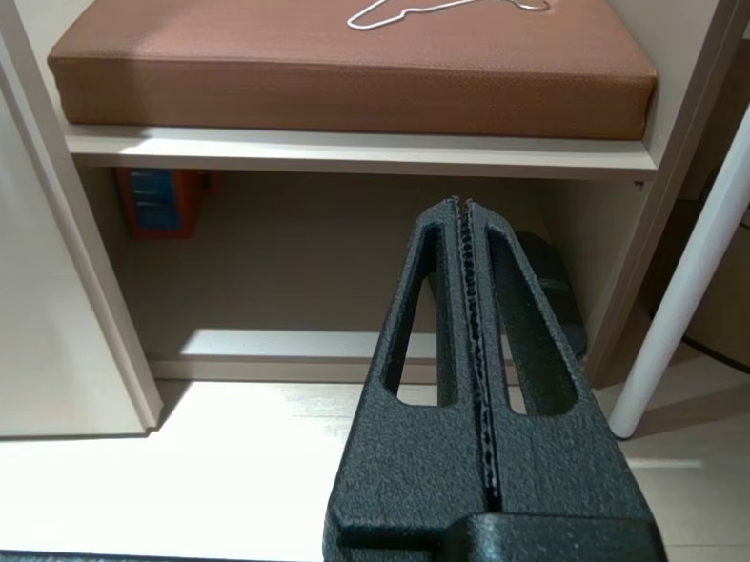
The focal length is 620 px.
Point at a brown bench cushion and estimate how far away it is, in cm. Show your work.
Pixel: (322, 52)
Edges: (68, 29), (636, 46)
Span in the image = √((636 − 68)² + (46 − 29)²) = 568 px
True span ≈ 68.6 cm
Depth = focal length × true span / span in the image = 620 × 68.6 / 568 = 74.9 cm
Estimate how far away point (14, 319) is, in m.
0.734
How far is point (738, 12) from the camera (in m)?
0.595
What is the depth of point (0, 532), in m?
0.794
